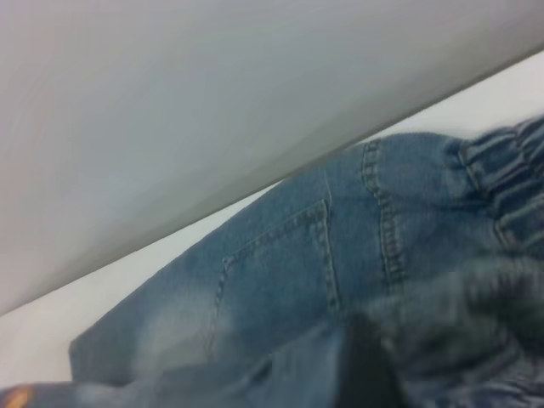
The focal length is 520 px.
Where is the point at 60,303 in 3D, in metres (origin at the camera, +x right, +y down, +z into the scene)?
(-0.264, 0.121, 0.666)

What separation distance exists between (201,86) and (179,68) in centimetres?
2.4

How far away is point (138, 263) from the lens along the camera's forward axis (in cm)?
54.4

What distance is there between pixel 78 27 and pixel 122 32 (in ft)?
0.093

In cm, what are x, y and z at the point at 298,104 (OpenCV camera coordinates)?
(2.6, -8.6, 42.6)

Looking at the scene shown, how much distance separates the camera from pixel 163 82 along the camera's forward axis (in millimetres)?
400

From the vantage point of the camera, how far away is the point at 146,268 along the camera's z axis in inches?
20.76

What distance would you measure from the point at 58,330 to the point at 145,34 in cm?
42.8

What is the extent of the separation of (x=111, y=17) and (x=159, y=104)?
89 millimetres

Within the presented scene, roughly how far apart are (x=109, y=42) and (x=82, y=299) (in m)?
0.358

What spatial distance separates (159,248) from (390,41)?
293mm

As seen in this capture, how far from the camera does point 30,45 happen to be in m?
0.361

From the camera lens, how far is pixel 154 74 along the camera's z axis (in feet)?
1.284

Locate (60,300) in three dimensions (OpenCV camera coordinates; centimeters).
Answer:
(-26.5, 11.9, 66.9)

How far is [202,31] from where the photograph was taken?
0.358 m

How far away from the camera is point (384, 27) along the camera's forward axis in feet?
1.191

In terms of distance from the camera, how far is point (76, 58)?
0.373 metres

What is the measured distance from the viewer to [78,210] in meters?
0.568
